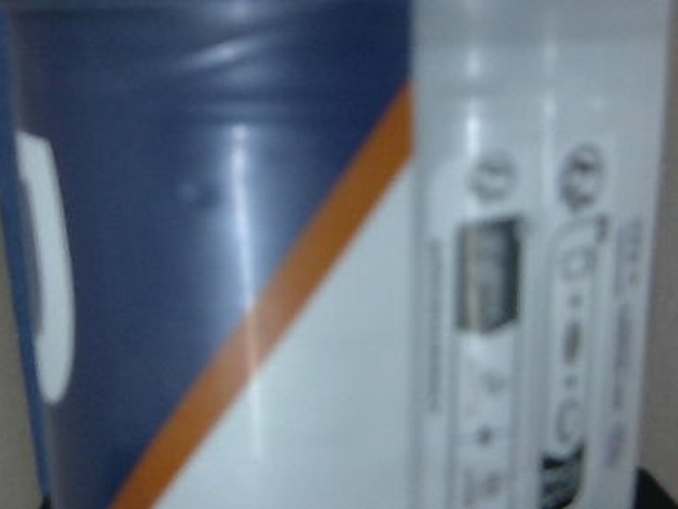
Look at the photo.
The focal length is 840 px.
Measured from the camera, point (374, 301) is 3 inches away.
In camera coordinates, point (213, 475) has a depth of 3 inches.
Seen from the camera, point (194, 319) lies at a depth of 3 inches.
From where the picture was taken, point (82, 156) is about 3 inches away.
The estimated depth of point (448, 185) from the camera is 3 inches.
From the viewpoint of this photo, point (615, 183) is 4 inches away.
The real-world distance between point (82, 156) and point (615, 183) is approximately 2 inches.
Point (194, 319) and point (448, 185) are 1 inch apart.
